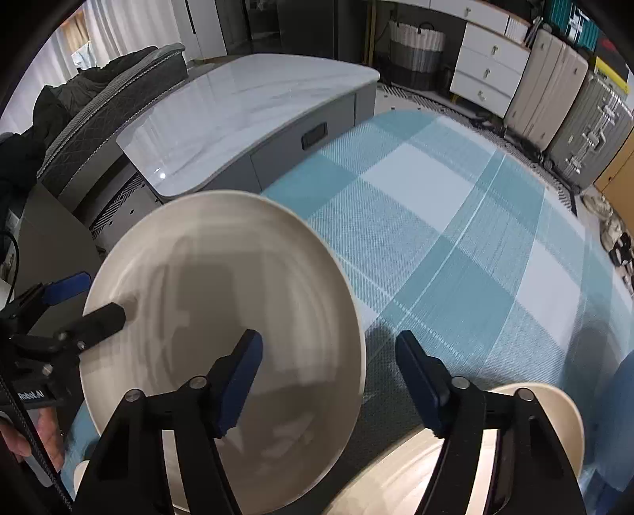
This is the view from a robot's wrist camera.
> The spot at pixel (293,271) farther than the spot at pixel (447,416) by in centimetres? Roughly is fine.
7
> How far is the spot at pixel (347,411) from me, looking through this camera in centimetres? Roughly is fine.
9
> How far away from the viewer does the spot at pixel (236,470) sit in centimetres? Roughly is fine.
9
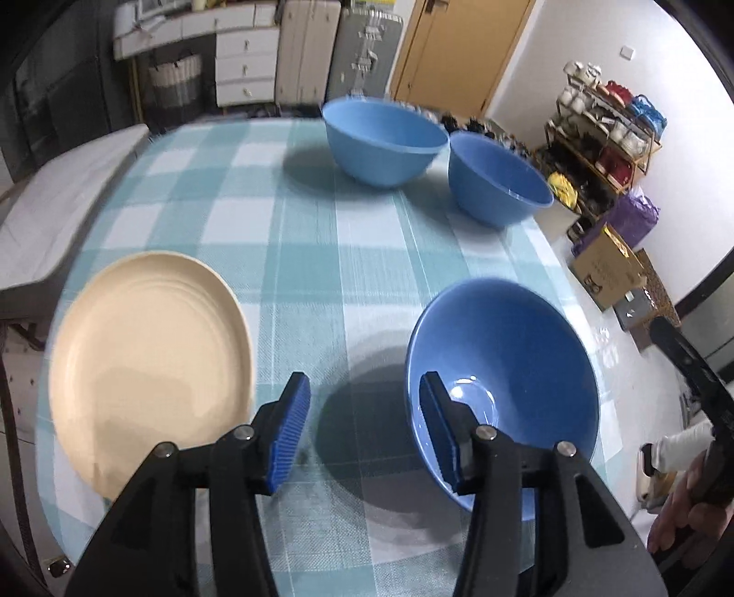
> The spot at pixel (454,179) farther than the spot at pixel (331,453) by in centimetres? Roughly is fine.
14
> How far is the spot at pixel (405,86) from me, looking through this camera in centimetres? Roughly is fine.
169
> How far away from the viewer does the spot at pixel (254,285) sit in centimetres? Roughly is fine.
25
